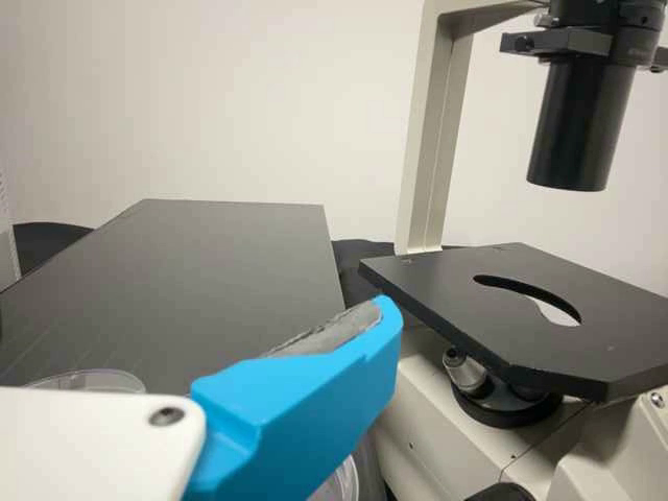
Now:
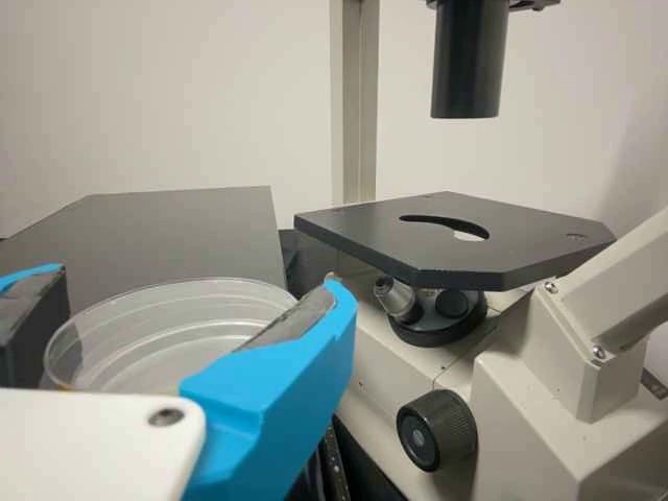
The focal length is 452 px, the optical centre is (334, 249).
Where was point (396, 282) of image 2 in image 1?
[470, 358]
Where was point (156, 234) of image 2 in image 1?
[213, 258]
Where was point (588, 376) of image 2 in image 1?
out of view
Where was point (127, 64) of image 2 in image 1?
[192, 64]
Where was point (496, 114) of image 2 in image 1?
[604, 186]
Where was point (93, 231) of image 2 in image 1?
[151, 247]
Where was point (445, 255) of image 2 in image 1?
[535, 343]
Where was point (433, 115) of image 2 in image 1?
[530, 179]
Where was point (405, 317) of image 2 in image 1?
[473, 392]
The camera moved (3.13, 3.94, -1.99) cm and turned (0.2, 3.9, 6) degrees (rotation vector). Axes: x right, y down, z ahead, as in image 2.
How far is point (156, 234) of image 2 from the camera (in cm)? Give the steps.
Match in image 1: (213, 258)
Lens distortion: small
Corrected for the turn = (213, 258) rotated by (-0.2, -3.9, -6) degrees = (181, 274)
Shift in y = 274 - 234 = 40 px
Pixels from centre = 274 - 249 = 25 px
Depth = (focal length * move down - pixels from centre * move ahead) / shift = (452 * 3.94 - 25 * (-1.99)) / 40 = (1780.88 - (-49.75)) / 40 = 1830.63 / 40 = 45.8 cm
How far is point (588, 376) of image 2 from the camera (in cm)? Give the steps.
Match in image 1: out of view, so can't triangulate
Depth by eye ≈ 25.0 cm
